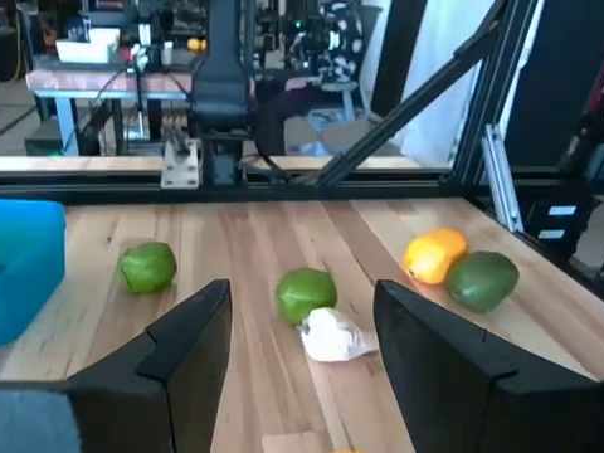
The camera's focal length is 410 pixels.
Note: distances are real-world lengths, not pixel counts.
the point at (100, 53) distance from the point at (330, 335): 1632 millimeters
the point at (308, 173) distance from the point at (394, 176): 143 millimeters
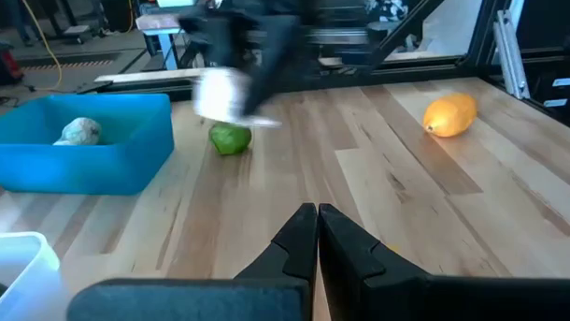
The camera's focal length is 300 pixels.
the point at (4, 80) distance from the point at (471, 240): 4511 millimeters
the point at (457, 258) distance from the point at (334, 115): 273 millimeters
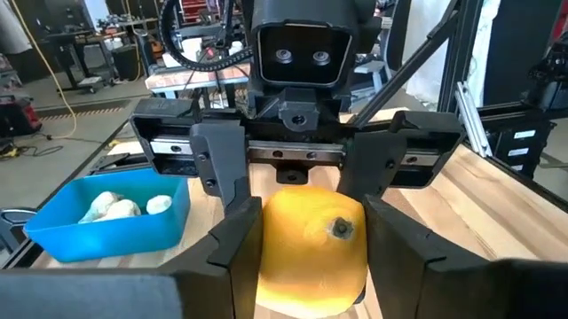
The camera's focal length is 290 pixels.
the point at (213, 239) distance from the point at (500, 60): 2779 millimeters
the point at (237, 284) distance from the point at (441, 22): 595 millimeters
